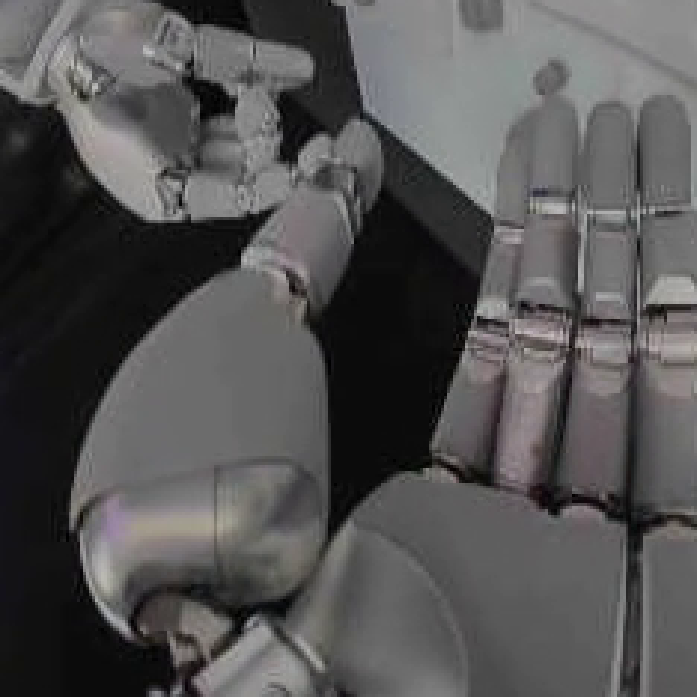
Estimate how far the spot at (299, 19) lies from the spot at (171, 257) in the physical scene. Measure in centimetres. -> 83.8 cm
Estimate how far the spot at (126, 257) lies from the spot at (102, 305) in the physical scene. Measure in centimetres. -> 14.5 cm
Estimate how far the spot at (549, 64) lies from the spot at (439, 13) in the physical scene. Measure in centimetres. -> 8.5 cm
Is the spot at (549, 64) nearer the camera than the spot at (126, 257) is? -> Yes
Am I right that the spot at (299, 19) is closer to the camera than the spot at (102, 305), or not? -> Yes
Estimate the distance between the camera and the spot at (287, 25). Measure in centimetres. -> 47.7 cm
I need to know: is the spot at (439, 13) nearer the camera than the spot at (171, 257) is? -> Yes
